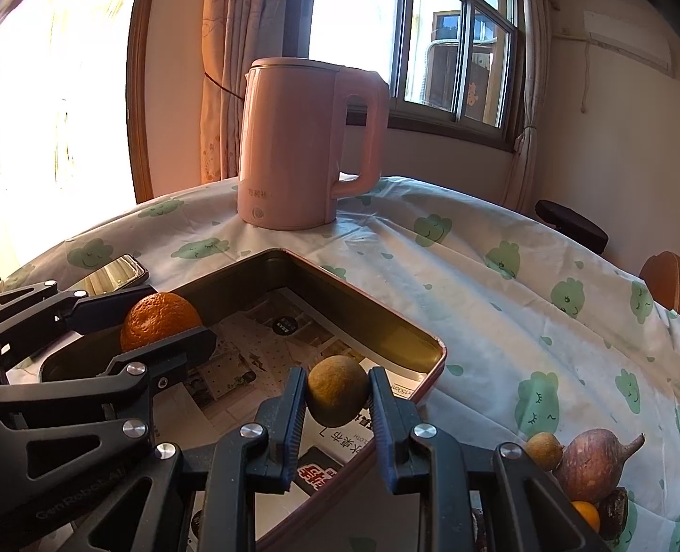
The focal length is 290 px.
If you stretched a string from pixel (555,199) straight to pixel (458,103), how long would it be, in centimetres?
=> Best guess: 116.4 centimetres.
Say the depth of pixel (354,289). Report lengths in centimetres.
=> It's roughly 17.9 centimetres from the lens.
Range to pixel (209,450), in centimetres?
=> Depth: 6.7 centimetres.
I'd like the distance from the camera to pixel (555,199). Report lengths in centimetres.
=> 180.1 centimetres or so.
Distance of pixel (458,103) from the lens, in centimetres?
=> Looks like 141.6 centimetres.
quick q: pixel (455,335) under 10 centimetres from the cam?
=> No
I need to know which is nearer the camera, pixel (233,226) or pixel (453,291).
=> Going with pixel (453,291).
